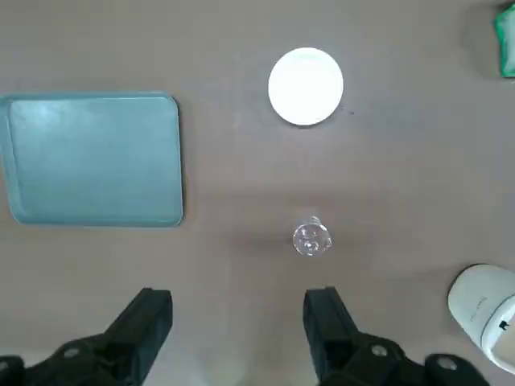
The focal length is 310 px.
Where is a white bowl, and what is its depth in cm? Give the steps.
Pixel: (306, 87)
Edges: (305, 47), (305, 125)
Span in the image = 125 - 47 = 78 px
Real span ≈ 12.1 cm
Distance from the camera = focal length × real span / span in the image = 310 × 12.1 / 78 = 48.1 cm
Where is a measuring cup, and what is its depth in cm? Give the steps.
Pixel: (311, 240)
Edges: (296, 250), (326, 228)
Span in the image = √((326 - 296)² + (250 - 228)²) = 37 px
Real span ≈ 7.1 cm
Distance from the camera = focal length × real span / span in the image = 310 × 7.1 / 37 = 59.5 cm
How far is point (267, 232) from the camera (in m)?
0.59
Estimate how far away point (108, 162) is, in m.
0.58
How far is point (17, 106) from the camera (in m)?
0.58
